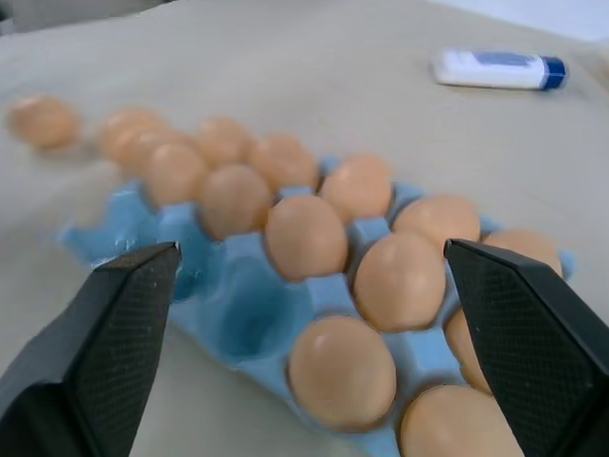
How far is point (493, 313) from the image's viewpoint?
8.2 centimetres

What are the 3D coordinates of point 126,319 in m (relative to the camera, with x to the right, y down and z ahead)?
(-0.032, 0.016, 0.069)

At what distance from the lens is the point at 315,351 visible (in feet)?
0.433

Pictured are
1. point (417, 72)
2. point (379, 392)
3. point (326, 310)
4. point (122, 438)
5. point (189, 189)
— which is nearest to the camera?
point (122, 438)

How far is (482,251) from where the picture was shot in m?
0.089

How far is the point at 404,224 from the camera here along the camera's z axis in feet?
0.657

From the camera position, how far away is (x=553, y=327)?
6.5cm

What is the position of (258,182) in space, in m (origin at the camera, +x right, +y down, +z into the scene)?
(-0.023, -0.024, 0.200)

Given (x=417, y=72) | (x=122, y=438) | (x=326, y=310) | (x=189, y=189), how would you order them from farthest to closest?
1. (x=417, y=72)
2. (x=189, y=189)
3. (x=326, y=310)
4. (x=122, y=438)

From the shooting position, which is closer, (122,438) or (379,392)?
(122,438)

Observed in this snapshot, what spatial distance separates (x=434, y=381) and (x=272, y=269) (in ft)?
0.261

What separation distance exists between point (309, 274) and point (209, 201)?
0.063 meters

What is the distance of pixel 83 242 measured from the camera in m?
0.196

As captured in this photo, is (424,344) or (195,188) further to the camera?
(195,188)

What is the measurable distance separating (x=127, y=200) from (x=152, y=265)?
14.3cm

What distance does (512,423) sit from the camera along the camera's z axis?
0.075 m

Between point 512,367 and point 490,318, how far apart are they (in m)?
0.011

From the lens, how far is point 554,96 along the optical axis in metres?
0.425

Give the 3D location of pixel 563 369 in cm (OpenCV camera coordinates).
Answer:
(4.1, 2.2, 6.3)

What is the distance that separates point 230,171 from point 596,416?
173mm

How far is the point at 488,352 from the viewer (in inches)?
3.30
